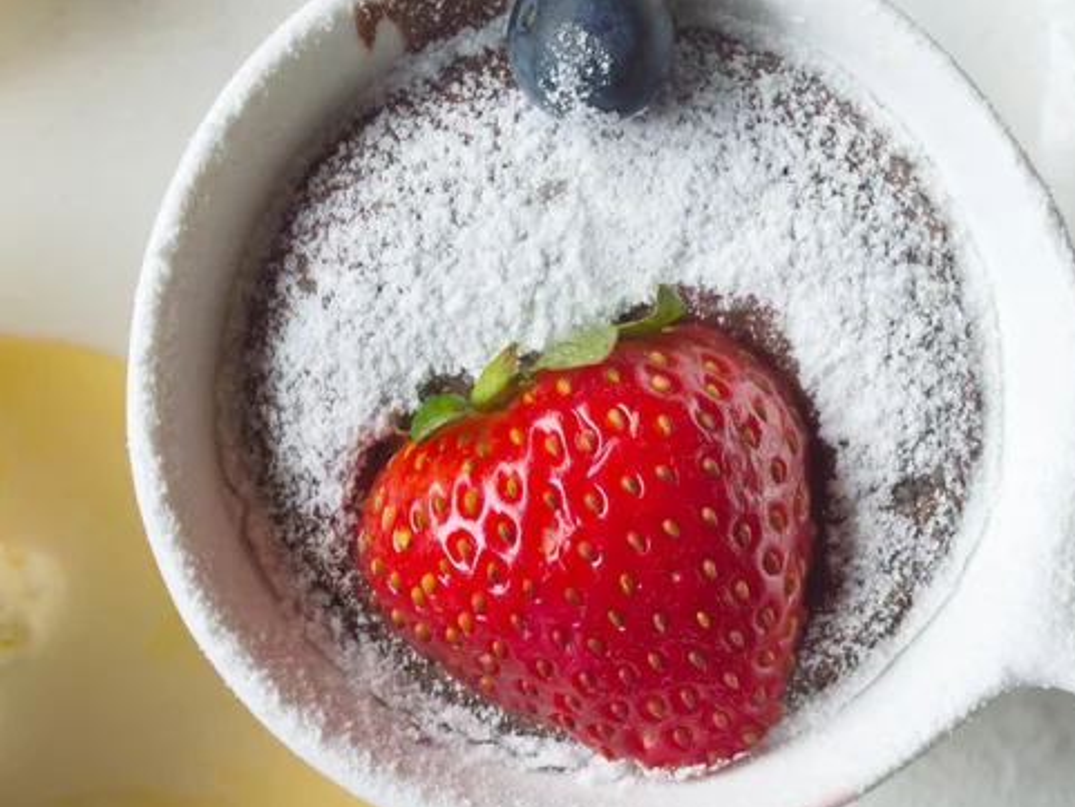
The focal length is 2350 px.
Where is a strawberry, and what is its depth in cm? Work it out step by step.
Pixel: (609, 539)
Endpoints: (389, 463), (801, 611)
Size in the image = sqrt((801 - 389)^2 + (611 - 463)^2) = 438 px
Real size ≈ 3.8 cm
Depth = focal length * real size / size in the image = 2350 * 3.8 / 438 = 20.4 cm
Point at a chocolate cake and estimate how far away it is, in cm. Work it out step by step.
Pixel: (582, 249)
Endpoints: (240, 296), (984, 323)
Size in the image = sqrt((984 - 240)^2 + (323 - 296)^2) = 744 px
Real size ≈ 7.0 cm
Depth = focal length * real size / size in the image = 2350 * 7.0 / 744 = 22.1 cm
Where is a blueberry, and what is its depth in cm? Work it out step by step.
Pixel: (591, 34)
Endpoints: (510, 19), (671, 52)
Size in the image = sqrt((671 - 510)^2 + (52 - 19)^2) = 164 px
Real size ≈ 1.4 cm
Depth = focal length * real size / size in the image = 2350 * 1.4 / 164 = 20.1 cm
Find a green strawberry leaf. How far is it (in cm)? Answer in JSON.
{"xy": [579, 349], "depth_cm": 20.5}
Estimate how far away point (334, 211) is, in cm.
22.1
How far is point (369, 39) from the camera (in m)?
0.217
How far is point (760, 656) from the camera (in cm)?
21.1
